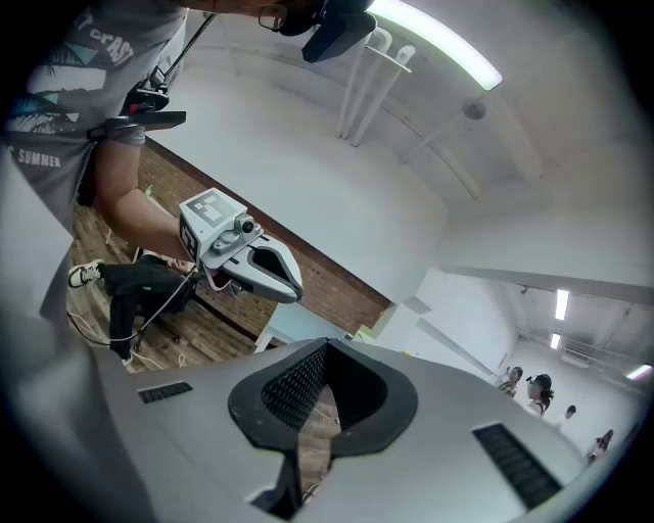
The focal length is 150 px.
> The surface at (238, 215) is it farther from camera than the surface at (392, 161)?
no
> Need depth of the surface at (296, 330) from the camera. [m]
1.16 m
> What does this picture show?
A tilted fisheye view of a white-walled room with a wooden floor, where a person in a grey T-shirt holds a white gripper-like device, with a black-and-grey gripper in the foreground and other people in the background.
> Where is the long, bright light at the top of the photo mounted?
On the ceiling
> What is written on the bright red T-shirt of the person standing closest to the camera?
The T-shirt is grey rather than bright red, and one word that can be read on it is "SUMMER".
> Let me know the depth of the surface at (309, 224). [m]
1.65 m
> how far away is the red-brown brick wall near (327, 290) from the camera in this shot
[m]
1.87 m
